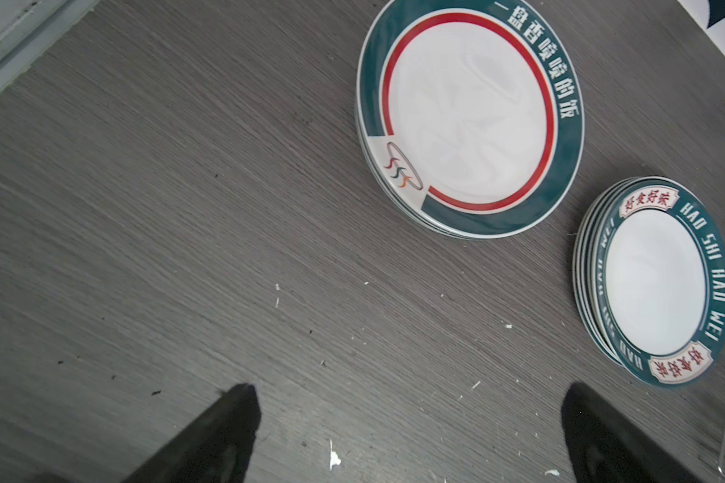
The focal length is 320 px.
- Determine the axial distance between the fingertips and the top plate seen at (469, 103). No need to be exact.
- 9 inches
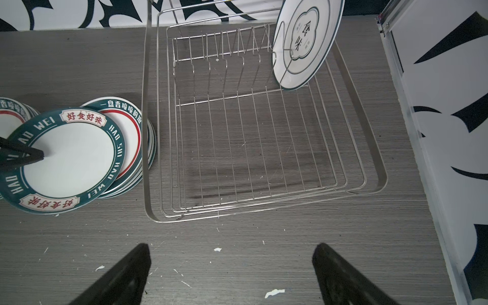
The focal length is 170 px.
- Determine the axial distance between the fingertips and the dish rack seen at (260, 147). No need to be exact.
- 10 inches
